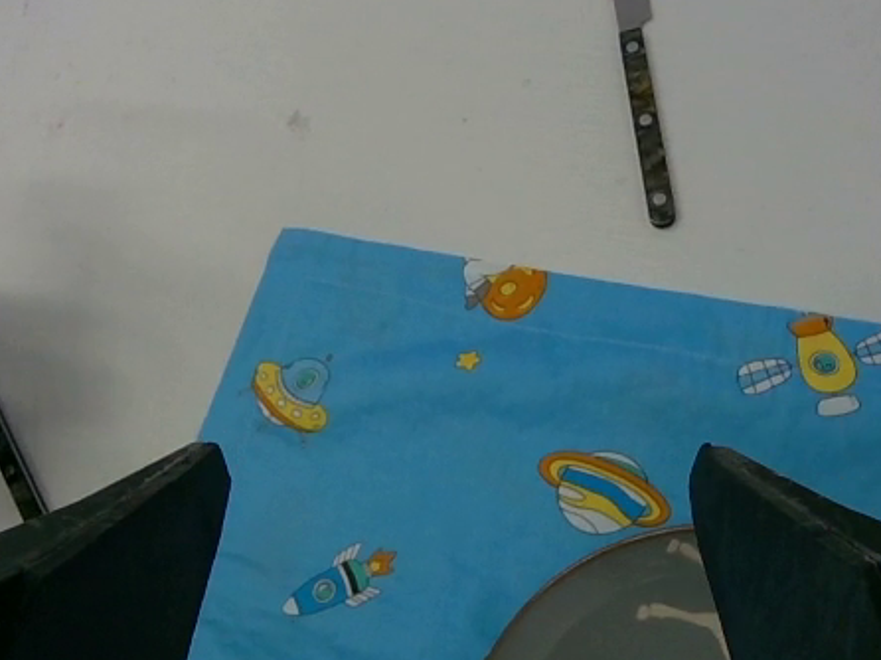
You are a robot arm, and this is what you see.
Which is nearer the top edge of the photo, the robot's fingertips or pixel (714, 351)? Pixel (714, 351).
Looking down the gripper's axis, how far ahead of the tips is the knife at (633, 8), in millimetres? 329 mm.
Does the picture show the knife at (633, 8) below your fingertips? No.
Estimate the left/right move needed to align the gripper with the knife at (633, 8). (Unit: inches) Right by 3.7 in.
